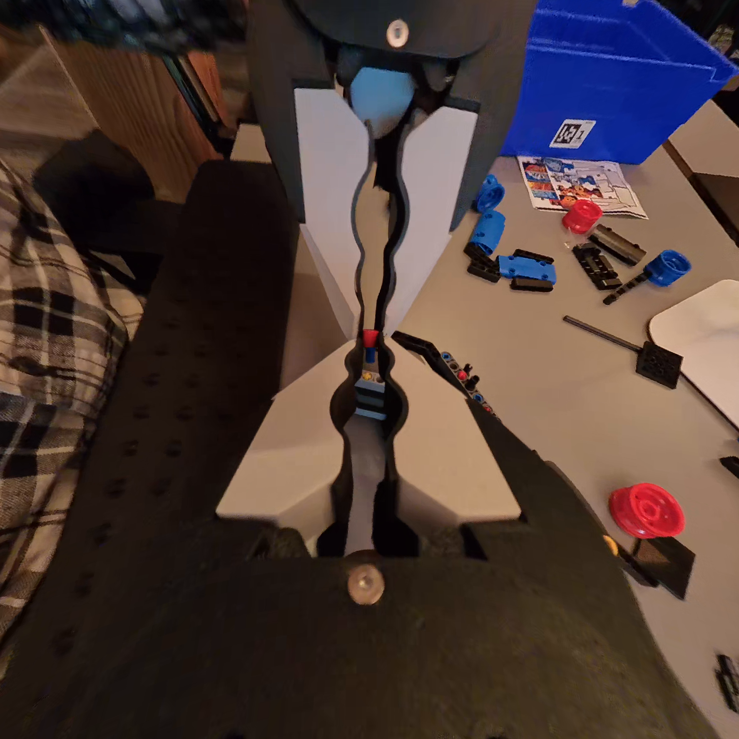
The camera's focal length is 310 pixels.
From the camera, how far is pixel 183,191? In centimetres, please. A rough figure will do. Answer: 62 cm.
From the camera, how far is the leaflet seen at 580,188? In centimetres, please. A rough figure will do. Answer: 38 cm.
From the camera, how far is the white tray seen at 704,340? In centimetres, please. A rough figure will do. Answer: 29 cm.
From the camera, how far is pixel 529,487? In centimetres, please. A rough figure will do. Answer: 7 cm.
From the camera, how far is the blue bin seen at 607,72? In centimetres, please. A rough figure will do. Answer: 31 cm.
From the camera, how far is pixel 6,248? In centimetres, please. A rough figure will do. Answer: 16 cm.
